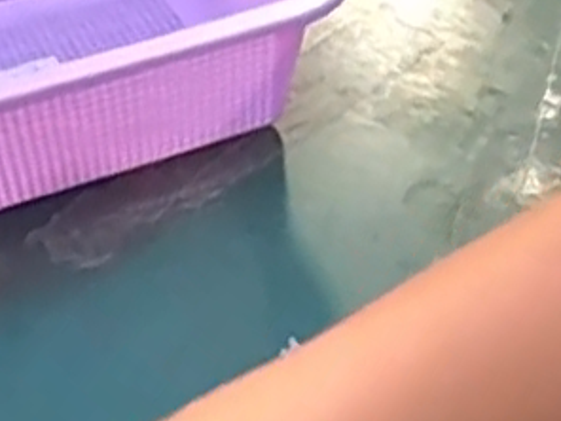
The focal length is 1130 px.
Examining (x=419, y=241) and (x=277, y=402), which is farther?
(x=419, y=241)

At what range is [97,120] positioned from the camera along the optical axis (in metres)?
0.406

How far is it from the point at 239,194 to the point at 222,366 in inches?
2.91

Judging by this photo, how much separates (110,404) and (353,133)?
0.148 metres

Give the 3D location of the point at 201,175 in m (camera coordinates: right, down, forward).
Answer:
(-0.030, -0.014, 0.438)

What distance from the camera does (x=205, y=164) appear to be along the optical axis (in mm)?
441

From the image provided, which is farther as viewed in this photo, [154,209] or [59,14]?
[59,14]

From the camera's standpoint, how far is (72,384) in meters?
0.379

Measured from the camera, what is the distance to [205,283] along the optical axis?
404 mm

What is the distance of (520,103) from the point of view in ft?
1.531

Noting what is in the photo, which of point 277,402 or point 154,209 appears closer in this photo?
point 277,402

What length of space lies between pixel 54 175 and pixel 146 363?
0.276 feet

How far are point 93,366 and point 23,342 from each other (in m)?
0.026

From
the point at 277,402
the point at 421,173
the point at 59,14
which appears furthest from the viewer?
the point at 59,14

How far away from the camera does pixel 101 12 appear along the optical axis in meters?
0.533

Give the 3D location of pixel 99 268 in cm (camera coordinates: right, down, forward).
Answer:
(-6.4, 2.1, 40.8)

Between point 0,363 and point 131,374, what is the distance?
0.142 ft

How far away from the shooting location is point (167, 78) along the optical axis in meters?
0.404

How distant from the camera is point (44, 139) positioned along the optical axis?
1.329 feet

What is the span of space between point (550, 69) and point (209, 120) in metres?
0.155

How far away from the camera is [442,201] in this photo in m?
0.421

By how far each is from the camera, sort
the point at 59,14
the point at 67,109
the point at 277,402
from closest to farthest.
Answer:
the point at 277,402 < the point at 67,109 < the point at 59,14

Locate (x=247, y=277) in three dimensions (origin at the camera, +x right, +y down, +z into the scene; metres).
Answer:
(-0.012, 0.024, 0.407)
